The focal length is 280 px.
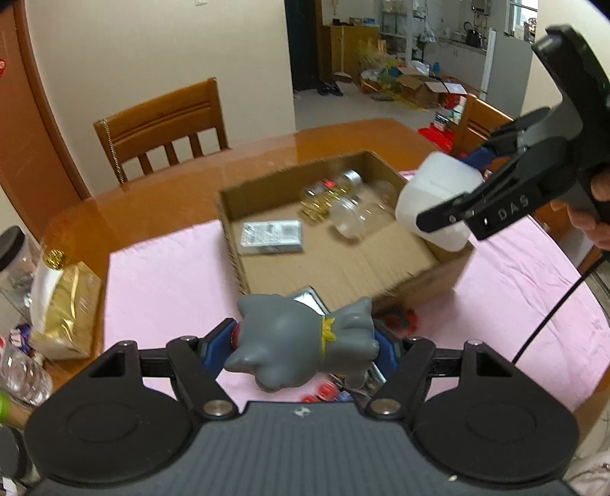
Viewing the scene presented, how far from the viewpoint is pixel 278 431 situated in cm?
5.1

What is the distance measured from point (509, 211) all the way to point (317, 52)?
13.612ft

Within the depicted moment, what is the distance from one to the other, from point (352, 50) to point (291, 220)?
376.5 centimetres

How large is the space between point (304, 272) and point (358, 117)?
2.664 m

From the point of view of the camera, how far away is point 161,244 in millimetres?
423

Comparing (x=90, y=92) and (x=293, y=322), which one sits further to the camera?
(x=90, y=92)

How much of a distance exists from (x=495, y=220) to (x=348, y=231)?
249 mm

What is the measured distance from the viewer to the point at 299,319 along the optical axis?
0.411 ft

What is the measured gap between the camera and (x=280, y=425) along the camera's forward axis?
5.2 centimetres

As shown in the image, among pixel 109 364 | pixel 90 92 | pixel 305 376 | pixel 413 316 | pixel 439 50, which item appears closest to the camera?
pixel 109 364

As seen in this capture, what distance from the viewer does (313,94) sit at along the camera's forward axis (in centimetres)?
316.1

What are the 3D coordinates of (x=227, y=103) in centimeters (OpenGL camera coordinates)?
(-54.8, 112.6, -182.9)

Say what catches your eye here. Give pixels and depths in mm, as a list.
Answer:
- cardboard box [450, 273]: 286 mm
- pink cloth [164, 282]: 372 mm

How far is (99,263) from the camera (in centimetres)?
40.7

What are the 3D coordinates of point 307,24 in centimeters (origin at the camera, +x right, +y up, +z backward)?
(7.6, 311.1, -286.8)

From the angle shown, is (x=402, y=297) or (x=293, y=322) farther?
(x=402, y=297)

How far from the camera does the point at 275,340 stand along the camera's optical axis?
0.385 feet

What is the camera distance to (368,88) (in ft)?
10.128
